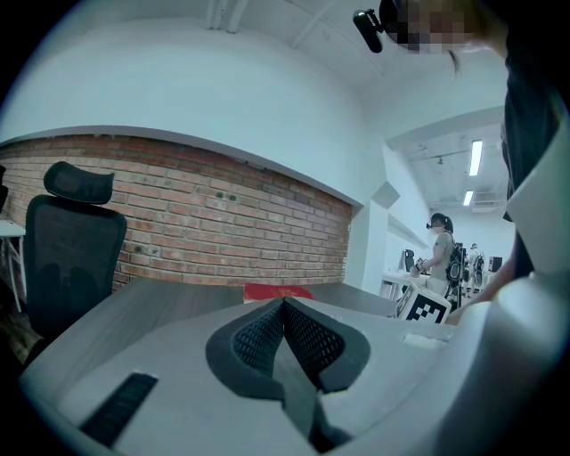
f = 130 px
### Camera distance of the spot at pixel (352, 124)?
1130 millimetres.

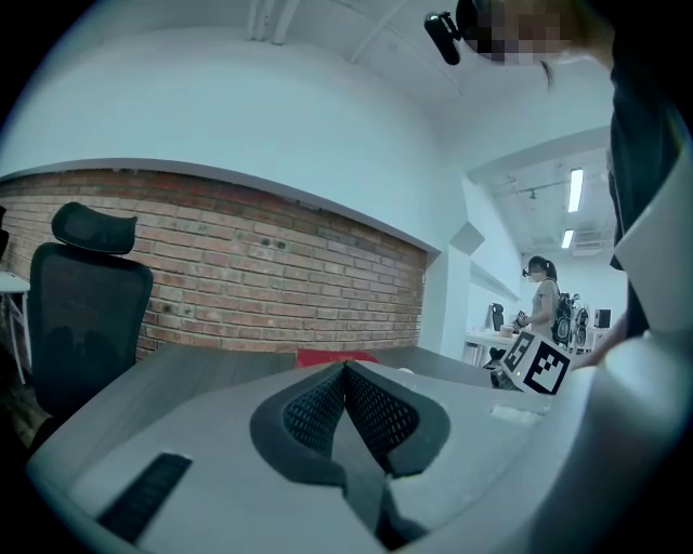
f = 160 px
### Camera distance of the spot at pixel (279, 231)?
744 millimetres.

